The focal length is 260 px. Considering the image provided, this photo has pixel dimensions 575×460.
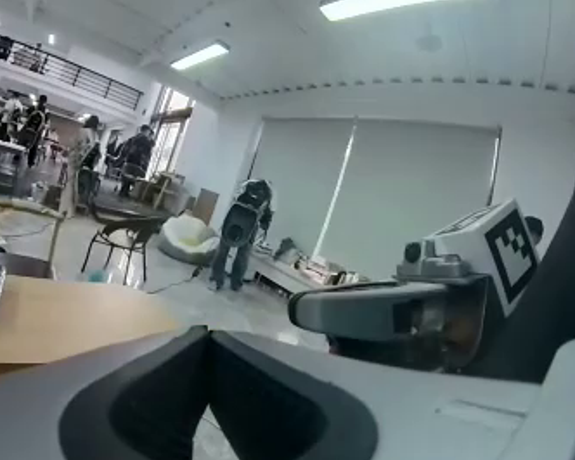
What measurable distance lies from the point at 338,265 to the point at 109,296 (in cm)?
294.1

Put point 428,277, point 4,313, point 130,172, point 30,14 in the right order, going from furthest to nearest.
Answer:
1. point 130,172
2. point 30,14
3. point 4,313
4. point 428,277

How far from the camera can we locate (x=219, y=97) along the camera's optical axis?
4.839m

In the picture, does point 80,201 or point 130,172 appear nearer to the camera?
point 80,201

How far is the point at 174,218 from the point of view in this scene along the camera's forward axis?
3726mm

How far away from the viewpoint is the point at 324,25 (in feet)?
7.319

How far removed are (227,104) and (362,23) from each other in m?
3.490

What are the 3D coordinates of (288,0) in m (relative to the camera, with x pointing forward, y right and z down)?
(1.947, 0.150, -2.081)

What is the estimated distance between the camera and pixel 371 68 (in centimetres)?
284.4

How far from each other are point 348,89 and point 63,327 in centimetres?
399.1

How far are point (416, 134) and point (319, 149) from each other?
1.350 metres

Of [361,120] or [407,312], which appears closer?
[407,312]

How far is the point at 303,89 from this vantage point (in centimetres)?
382.9

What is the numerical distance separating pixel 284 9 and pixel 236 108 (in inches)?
113.24

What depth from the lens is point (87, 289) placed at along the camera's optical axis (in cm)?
90.8

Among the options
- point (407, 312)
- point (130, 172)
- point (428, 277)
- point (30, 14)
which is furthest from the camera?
point (130, 172)

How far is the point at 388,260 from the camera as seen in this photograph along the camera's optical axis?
3212mm

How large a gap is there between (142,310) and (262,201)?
1.990m

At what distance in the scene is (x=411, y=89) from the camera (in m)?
3.005

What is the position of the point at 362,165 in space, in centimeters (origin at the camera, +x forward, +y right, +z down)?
(351.0, 101.8, -83.7)

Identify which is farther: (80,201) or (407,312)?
(80,201)

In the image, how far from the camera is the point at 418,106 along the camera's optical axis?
3.007 meters

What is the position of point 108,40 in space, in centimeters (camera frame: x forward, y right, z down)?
(285.8, -267.3, -308.2)
